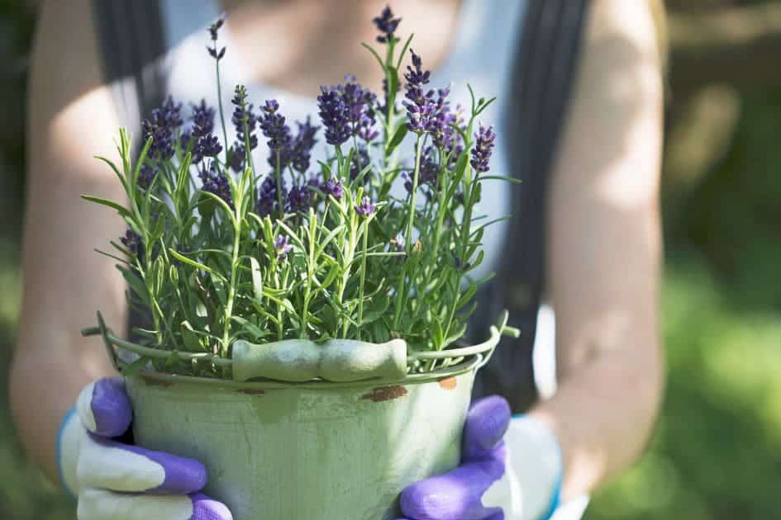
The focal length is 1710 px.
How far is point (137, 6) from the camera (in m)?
1.299
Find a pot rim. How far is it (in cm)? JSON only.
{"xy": [313, 384], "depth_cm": 92.8}
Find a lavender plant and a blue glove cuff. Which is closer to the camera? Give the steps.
Lavender plant: pixel (307, 218), depth ≈ 93.4 cm
Blue glove cuff: pixel (554, 495), depth ≈ 116.7 cm
Depths: 93.4 < 116.7
Closer: lavender plant
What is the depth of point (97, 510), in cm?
100.2
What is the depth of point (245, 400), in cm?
92.7
